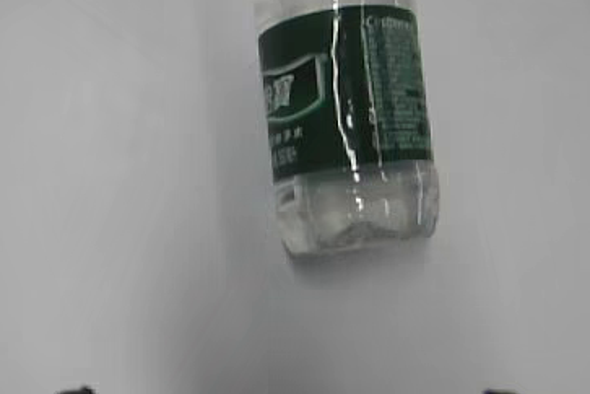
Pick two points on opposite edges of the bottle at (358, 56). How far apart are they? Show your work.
Real size ≈ 5.5 cm
Edges: (263, 67), (419, 50)
Apparent size = sqrt((419 - 263)^2 + (67 - 50)^2) = 157 px
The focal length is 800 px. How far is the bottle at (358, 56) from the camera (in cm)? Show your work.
Distance from the camera = focal length * real size / apparent size = 800 * 5.5 / 157 = 28.0 cm
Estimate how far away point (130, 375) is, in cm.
31.3
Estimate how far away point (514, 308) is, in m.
0.33
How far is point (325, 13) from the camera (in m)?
0.27
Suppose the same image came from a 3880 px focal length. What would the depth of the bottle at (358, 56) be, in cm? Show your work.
Distance from the camera = focal length * real size / apparent size = 3880 * 5.5 / 157 = 135.9 cm
